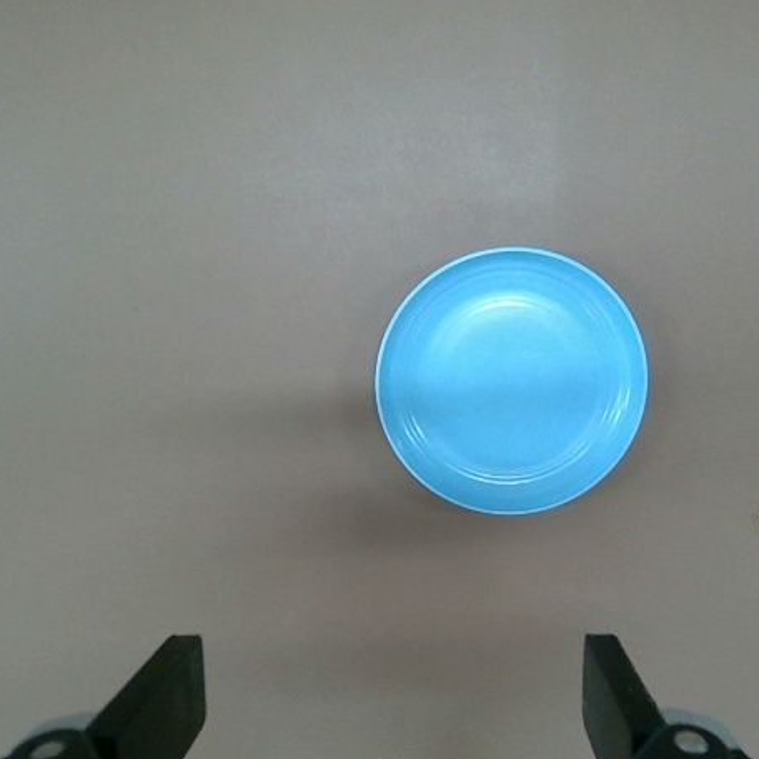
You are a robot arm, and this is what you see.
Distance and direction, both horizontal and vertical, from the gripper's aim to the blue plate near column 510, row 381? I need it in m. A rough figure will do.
Just 0.07 m right and 0.05 m up.
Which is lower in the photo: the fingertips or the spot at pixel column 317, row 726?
The spot at pixel column 317, row 726 is lower in the photo.
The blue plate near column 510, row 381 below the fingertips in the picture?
No.
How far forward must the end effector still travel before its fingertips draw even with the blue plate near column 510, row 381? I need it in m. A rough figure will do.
0.33 m or so.
